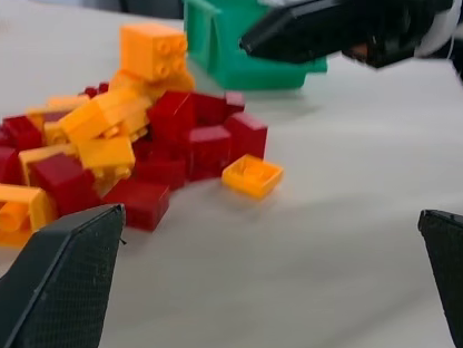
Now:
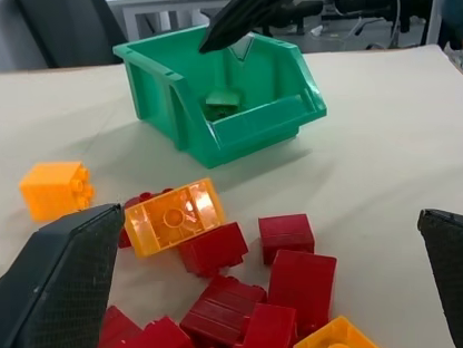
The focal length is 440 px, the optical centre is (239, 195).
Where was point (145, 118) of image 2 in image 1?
[189, 53]
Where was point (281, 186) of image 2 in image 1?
[275, 111]
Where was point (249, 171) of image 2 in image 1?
[256, 99]
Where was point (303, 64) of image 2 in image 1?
hidden
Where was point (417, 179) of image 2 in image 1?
[382, 130]
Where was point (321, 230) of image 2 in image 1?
[292, 137]
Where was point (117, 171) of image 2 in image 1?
hidden
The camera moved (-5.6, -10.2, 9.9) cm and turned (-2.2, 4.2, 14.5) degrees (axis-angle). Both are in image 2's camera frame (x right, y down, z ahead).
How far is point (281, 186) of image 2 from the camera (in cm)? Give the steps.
Same point in image 1: (275, 111)
Lens distortion: small
Without the rotation = (275, 111) rotated by (2.2, -4.2, -14.5) degrees = (219, 91)
Shift in y = 91 - 186 = -95 px
Pixels from centre = 91 - 195 = -104 px
Depth = (focal length * move down - pixels from centre * move ahead) / shift = (440 * (-10.2) - (-104) * 9.9) / (-95) = (-4488 - (-1029.6)) / (-95) = -3458.4 / (-95) = 36.4 cm
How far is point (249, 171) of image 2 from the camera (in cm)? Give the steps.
Same point in image 1: (256, 99)
Lens distortion: small
Without the rotation = (256, 99) rotated by (2.2, -4.2, -14.5) degrees = (197, 84)
Shift in y = 84 - 171 = -87 px
Pixels from centre = 84 - 195 = -111 px
Depth = (focal length * move down - pixels from centre * move ahead) / shift = (440 * (-10.2) - (-111) * 9.9) / (-87) = (-4488 - (-1098.9)) / (-87) = -3389.1 / (-87) = 39.0 cm
